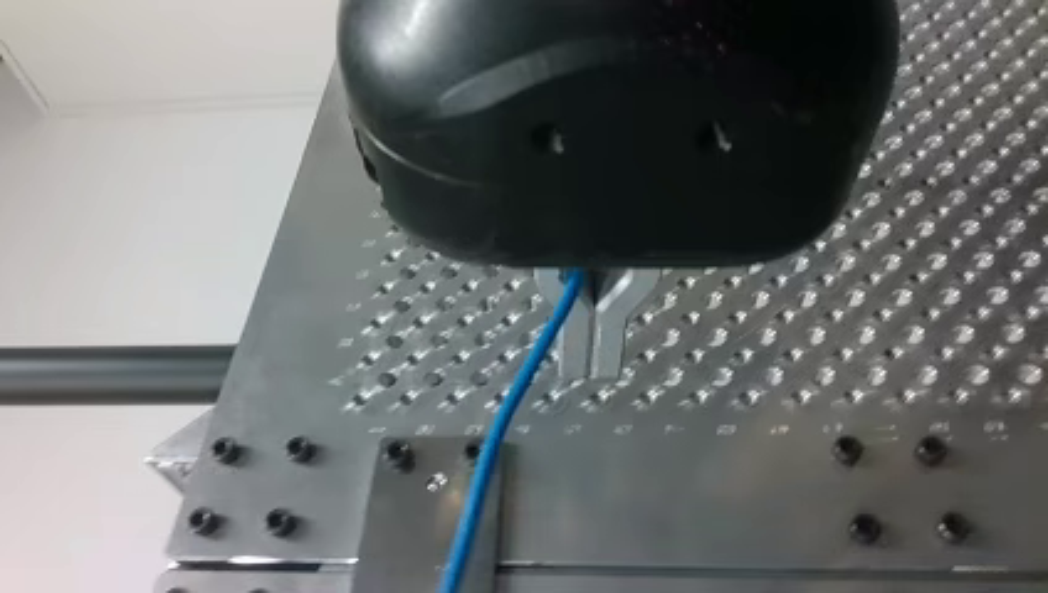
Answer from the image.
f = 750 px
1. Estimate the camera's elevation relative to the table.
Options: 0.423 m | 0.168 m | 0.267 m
0.267 m
